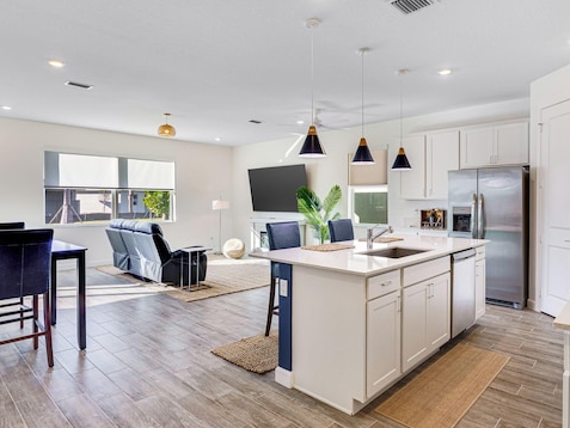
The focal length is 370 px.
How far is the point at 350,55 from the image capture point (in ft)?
11.9

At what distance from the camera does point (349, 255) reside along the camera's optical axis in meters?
2.96

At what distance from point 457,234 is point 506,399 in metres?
2.88

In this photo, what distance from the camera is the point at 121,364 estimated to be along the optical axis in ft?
10.5

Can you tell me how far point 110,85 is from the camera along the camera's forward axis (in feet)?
15.3

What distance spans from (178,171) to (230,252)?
229 cm

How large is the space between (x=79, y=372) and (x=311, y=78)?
368cm

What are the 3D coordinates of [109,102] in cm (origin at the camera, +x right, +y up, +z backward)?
(-253, 162, -548)

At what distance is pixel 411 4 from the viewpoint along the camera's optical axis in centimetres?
263

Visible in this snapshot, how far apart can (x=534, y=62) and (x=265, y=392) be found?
4.10 meters

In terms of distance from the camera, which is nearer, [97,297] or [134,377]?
[134,377]

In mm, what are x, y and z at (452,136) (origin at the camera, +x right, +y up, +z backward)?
(2549, 1175, -5502)

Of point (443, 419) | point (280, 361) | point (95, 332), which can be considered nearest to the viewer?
point (443, 419)

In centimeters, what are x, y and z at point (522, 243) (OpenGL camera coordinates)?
(292, -36, -442)

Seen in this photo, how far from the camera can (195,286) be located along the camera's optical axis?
5880 millimetres

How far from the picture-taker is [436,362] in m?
3.10

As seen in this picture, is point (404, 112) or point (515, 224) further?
point (404, 112)

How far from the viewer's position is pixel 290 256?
2836 millimetres

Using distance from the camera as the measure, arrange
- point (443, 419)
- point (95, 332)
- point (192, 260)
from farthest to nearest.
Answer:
point (192, 260) → point (95, 332) → point (443, 419)

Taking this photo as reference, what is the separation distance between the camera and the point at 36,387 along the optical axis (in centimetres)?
281

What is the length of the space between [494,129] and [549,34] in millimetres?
2092

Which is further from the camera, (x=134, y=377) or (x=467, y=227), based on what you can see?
(x=467, y=227)

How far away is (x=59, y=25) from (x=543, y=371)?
15.7 feet
